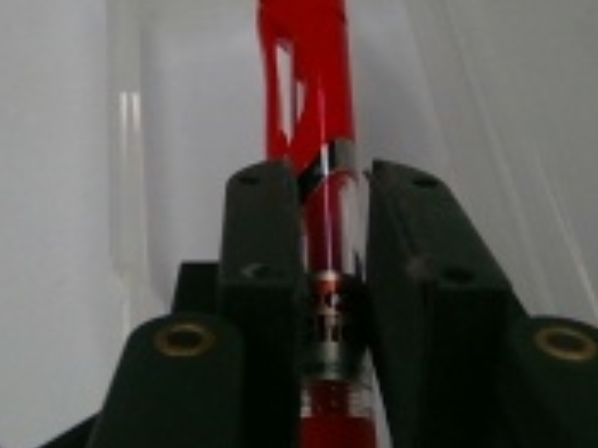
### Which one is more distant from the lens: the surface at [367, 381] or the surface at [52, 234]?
the surface at [52, 234]

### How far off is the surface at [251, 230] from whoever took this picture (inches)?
3.3 inches

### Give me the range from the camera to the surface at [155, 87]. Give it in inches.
6.9 inches

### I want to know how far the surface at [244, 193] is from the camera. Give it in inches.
3.7 inches

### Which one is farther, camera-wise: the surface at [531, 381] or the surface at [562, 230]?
the surface at [562, 230]

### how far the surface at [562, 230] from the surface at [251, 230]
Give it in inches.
3.5 inches

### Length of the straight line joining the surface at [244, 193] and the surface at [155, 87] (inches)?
3.6 inches

